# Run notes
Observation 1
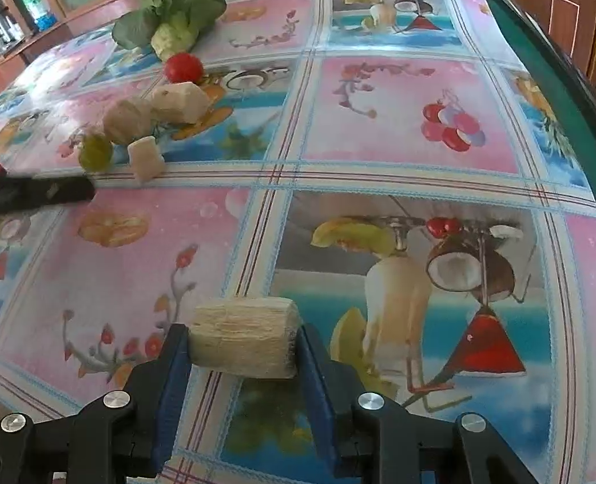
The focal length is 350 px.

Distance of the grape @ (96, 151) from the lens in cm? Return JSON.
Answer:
{"result_cm": 19.2}
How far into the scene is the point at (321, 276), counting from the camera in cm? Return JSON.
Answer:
{"result_cm": 14.5}
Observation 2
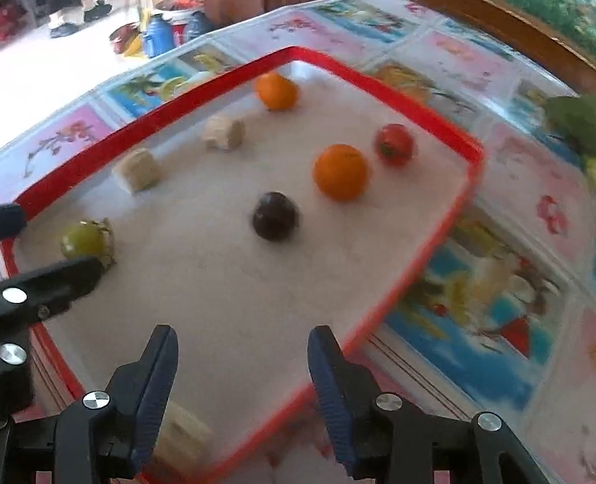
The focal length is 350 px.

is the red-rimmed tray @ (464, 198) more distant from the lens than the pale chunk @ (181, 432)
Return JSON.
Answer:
{"result": true}
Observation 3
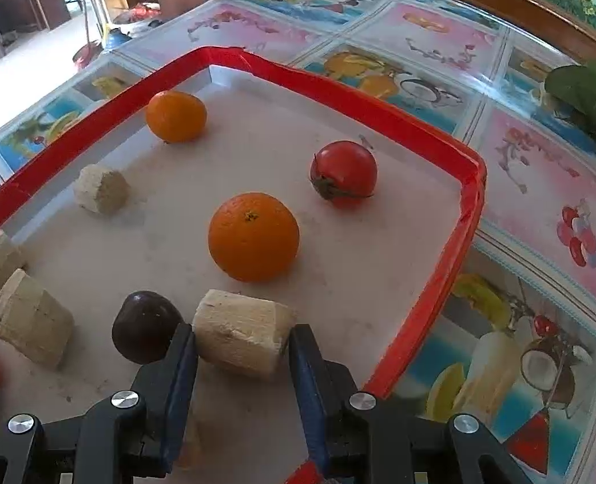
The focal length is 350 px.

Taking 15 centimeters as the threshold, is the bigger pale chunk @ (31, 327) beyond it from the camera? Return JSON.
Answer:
{"result": false}
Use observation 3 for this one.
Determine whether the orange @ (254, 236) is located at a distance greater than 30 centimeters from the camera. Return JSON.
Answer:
{"result": false}
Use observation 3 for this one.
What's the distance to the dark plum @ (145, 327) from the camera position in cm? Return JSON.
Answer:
{"result_cm": 11.2}
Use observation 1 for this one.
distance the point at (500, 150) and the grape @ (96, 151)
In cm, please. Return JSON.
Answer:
{"result_cm": 24.4}
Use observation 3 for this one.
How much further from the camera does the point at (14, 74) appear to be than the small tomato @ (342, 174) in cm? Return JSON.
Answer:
{"result_cm": 167.8}
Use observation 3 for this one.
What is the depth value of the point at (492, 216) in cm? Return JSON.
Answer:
{"result_cm": 17.6}
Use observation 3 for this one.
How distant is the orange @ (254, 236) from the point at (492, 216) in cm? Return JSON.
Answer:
{"result_cm": 13.5}
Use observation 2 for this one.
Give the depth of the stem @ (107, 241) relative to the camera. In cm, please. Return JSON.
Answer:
{"result_cm": 17.9}
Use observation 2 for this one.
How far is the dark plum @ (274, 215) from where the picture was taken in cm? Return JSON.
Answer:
{"result_cm": 19.1}
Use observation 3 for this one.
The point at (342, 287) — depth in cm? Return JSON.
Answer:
{"result_cm": 14.7}
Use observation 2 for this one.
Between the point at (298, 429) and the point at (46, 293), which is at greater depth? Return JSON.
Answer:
{"result": "point at (298, 429)"}
